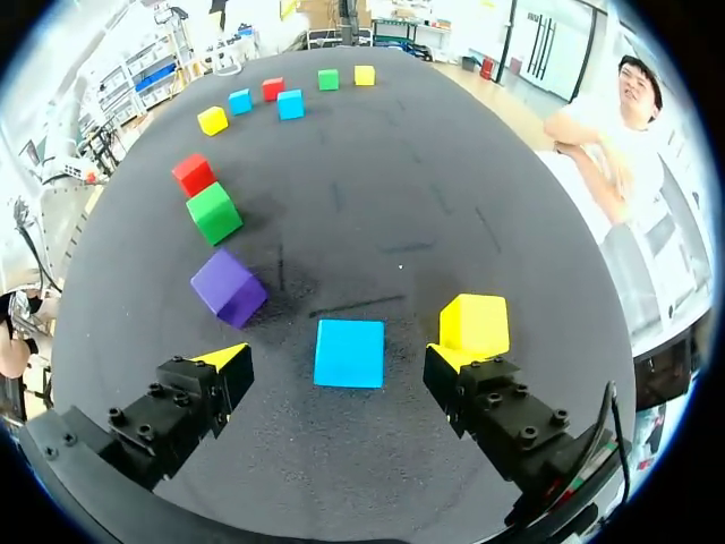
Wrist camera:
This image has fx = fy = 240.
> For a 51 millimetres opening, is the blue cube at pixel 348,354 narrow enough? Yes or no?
yes
